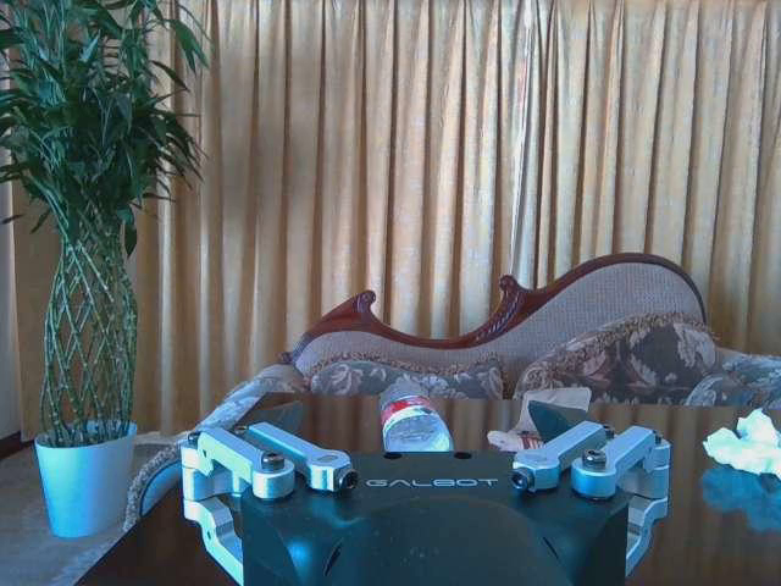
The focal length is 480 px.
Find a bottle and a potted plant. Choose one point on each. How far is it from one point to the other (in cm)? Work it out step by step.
Bottle: at (413, 426), depth ≈ 50.2 cm
Potted plant: at (93, 139), depth ≈ 162.4 cm
Difference in the image plane ≈ 124.3 cm
Depth difference = 162.4 - 50.2 = 112.2 cm
Total distance = √(difference in the image plane² + depth difference²) = √(124.3² + 112.2²) = 167.4 cm
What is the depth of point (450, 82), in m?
2.368
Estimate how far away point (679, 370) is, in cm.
161.4
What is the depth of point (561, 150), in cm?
242.3
